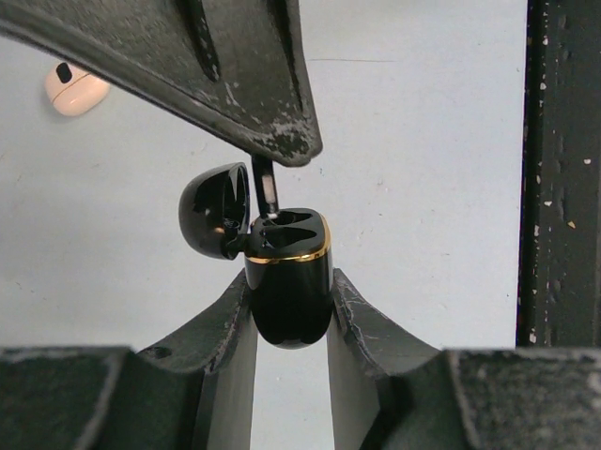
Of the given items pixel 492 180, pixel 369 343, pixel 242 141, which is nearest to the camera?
pixel 369 343

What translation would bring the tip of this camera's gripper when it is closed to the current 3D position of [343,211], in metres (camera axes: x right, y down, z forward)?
(0.034, -0.030, 0.162)

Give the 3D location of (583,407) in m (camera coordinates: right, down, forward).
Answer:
(0.022, 0.014, 0.031)

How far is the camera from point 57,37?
0.07 meters

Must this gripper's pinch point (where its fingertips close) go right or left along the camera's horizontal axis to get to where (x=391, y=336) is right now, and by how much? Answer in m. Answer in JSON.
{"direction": "right", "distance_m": 0.021}

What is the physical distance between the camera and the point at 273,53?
99 mm

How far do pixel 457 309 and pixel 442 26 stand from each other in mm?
211

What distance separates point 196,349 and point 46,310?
0.35 meters

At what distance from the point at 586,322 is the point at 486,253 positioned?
79 millimetres

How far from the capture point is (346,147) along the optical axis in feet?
1.02

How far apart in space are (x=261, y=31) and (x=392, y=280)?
0.780 ft

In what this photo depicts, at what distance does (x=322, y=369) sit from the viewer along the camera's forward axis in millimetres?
310

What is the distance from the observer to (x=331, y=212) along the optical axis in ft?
1.03

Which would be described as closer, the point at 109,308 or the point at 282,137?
the point at 282,137

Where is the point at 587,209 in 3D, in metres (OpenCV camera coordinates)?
(0.198, -0.011, 0.277)

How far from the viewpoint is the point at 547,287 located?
0.28m

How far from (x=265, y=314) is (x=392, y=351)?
0.04m

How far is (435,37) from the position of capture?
0.993 feet

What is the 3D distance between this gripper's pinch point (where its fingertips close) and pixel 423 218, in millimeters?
179

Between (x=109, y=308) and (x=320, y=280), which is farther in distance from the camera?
(x=109, y=308)

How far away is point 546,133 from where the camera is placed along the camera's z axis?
284mm

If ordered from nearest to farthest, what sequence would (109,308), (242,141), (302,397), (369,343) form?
(369,343) < (242,141) < (302,397) < (109,308)

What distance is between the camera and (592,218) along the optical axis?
10.86 inches

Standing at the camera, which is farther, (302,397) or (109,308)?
(109,308)

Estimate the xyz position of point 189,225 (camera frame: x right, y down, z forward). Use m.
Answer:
(-0.031, 0.000, 0.111)

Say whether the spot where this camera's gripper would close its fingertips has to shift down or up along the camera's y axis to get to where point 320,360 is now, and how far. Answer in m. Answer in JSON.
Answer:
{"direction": "down", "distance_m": 0.085}

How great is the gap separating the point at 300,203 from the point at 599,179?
0.692 ft
